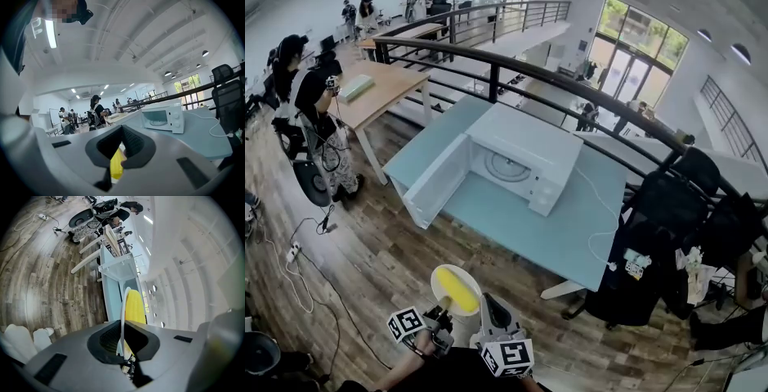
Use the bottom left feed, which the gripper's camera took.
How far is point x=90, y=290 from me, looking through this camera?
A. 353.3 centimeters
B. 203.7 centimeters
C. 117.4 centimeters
C

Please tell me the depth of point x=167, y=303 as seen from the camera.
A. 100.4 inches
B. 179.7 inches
B

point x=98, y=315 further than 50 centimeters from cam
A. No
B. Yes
B

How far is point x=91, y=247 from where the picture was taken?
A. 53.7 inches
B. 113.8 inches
A

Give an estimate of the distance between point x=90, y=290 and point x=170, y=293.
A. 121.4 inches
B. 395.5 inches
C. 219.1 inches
C

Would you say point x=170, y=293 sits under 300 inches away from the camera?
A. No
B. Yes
B

